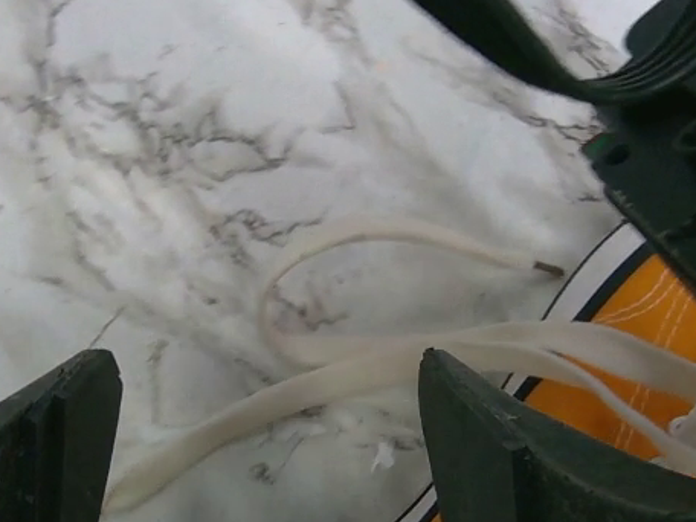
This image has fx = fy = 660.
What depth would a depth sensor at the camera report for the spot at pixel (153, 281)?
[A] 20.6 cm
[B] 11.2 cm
A
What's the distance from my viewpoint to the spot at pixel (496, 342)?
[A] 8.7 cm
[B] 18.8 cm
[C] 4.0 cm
B
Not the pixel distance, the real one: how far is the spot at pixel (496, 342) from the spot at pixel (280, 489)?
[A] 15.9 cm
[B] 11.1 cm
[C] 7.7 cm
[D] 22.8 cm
C
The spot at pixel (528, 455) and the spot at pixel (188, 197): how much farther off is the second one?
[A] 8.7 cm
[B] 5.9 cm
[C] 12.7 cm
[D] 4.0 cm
C
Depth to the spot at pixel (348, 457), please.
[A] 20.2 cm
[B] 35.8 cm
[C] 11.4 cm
A
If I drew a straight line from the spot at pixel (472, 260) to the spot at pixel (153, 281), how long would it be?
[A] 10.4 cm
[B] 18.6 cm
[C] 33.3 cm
A
